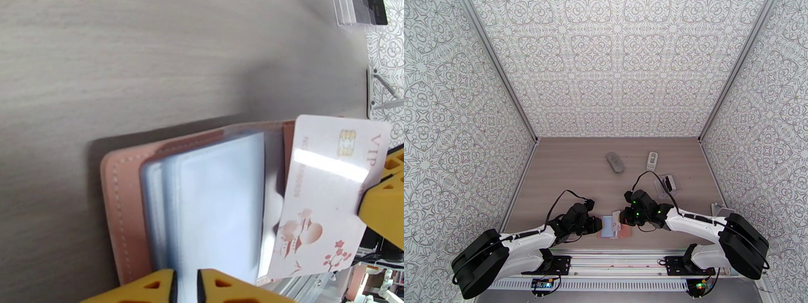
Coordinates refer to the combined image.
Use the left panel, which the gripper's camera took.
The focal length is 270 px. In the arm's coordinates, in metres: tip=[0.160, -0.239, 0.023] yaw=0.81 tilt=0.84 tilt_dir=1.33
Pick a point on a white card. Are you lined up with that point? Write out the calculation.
White card: at (323, 207)
Going straight down, the gripper lands at: (156, 267)
Offset right in the image: about 0.061 m
Offset up in the image: about 0.020 m
Image right, in the arm's axes = (cos(yaw), sin(yaw)) = (cos(0.81), sin(0.81)) = (0.689, 0.724)
Image up, in the arm's axes = (-sin(yaw), cos(yaw)) = (-0.724, 0.689)
Move = offset right * image right + offset up * image up = 0.061 * (0.689, 0.724) + 0.020 * (-0.724, 0.689) = (0.028, 0.058) m
New position = tip + move = (0.160, -0.239) + (0.028, 0.058) = (0.188, -0.181) m
Distance to move = sqrt(0.028^2 + 0.058^2) = 0.064 m
Lined up (within 0.02 m)? 0.064 >= 0.02, so no
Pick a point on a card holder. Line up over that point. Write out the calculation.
Card holder: at (121, 201)
Going straight down, the gripper lands at: (156, 267)
Offset right in the image: about -0.018 m
Offset up in the image: about 0.034 m
Image right, in the arm's axes = (cos(yaw), sin(yaw)) = (cos(0.81), sin(0.81)) = (0.689, 0.724)
Image up, in the arm's axes = (-sin(yaw), cos(yaw)) = (-0.724, 0.689)
Move = offset right * image right + offset up * image up = -0.018 * (0.689, 0.724) + 0.034 * (-0.724, 0.689) = (-0.037, 0.010) m
New position = tip + move = (0.160, -0.239) + (-0.037, 0.010) = (0.123, -0.229) m
Distance to move = sqrt((-0.037)^2 + 0.010^2) = 0.038 m
Lined up already (within 0.02 m)? 0.038 >= 0.02, so no
